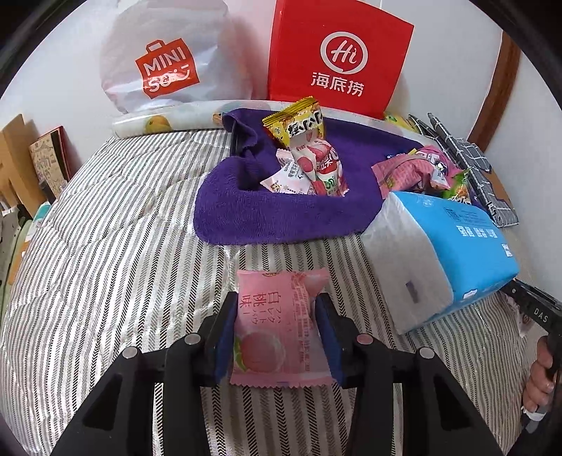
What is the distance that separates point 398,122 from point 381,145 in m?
0.138

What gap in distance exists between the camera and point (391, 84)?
0.274 m

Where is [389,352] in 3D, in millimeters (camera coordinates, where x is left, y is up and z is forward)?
(-41, -40, 64)

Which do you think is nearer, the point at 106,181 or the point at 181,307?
the point at 181,307

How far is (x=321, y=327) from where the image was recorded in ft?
0.319

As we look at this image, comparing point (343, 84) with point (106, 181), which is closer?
point (106, 181)

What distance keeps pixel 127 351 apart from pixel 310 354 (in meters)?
0.086

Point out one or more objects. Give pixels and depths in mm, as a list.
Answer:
- striped bedspread (105, 263): 126 mm
- pink peach packet (277, 330): 100 mm
- purple towel (266, 214): 139 mm

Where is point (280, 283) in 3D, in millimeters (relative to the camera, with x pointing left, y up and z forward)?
(-1, -22, 120)

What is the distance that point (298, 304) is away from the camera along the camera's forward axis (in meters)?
0.109

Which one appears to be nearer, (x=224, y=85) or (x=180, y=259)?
(x=180, y=259)

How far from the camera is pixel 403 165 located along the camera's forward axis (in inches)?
7.62

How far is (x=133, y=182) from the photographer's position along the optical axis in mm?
192

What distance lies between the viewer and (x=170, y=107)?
0.244 metres

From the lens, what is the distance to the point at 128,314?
108mm

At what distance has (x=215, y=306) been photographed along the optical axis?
122mm

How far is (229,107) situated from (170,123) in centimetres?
9.0

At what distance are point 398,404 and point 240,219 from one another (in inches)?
6.23
